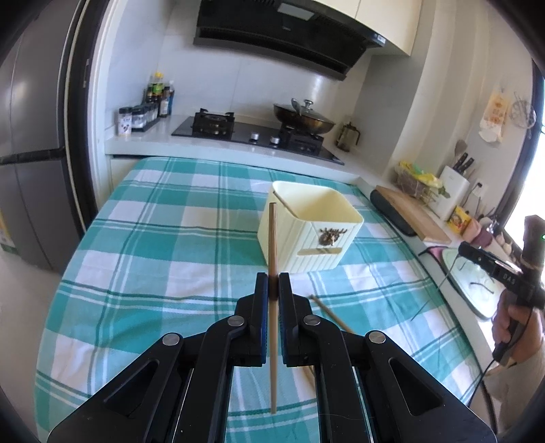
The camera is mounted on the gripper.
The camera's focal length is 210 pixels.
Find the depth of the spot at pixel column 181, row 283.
Around 30.7 centimeters.
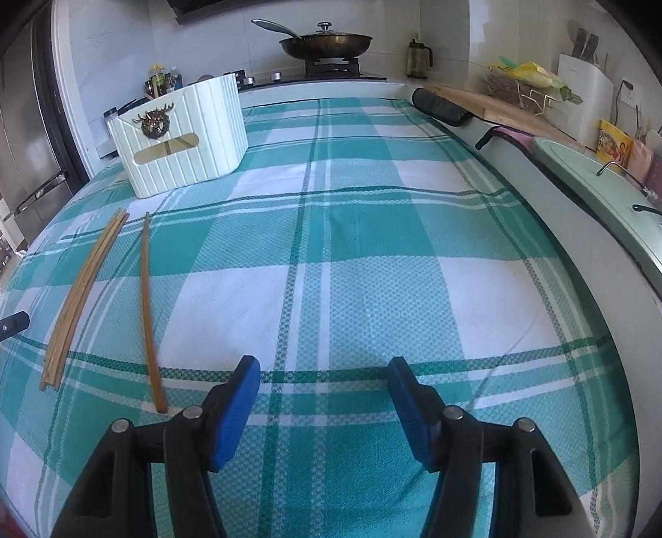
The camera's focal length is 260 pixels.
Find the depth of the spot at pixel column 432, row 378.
Around 11.5 centimeters.
